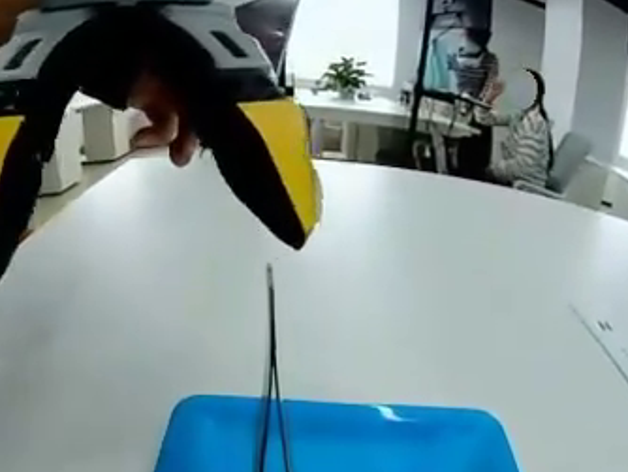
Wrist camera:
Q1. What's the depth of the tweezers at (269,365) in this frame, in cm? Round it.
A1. 22 cm.

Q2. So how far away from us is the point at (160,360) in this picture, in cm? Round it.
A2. That's 21 cm.

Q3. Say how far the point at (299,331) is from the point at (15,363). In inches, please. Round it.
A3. Estimated: 8 in.

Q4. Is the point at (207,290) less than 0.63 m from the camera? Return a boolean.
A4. true

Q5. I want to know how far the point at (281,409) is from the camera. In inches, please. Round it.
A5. Roughly 5 in.

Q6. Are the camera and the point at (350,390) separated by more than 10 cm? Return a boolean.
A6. true

